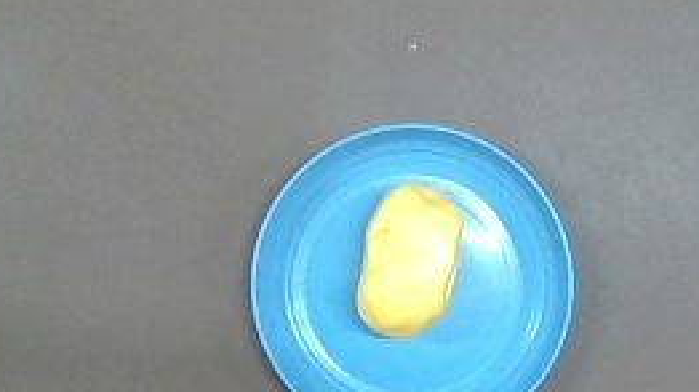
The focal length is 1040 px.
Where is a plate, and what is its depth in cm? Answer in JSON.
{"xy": [441, 382], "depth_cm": 65.7}
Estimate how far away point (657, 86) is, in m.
0.653
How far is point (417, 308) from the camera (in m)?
0.616
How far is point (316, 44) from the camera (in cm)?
64.8
